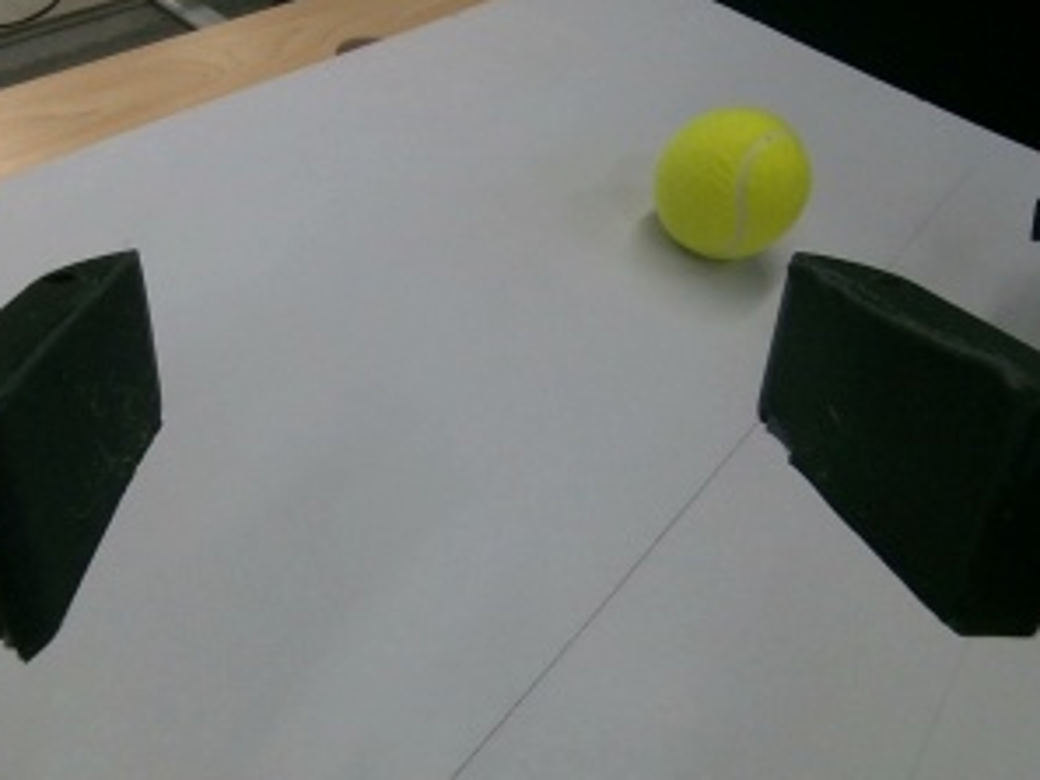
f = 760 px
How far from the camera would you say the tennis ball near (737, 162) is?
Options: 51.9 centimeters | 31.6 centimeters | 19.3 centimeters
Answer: 31.6 centimeters
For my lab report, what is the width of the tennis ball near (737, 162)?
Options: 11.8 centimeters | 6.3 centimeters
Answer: 6.3 centimeters
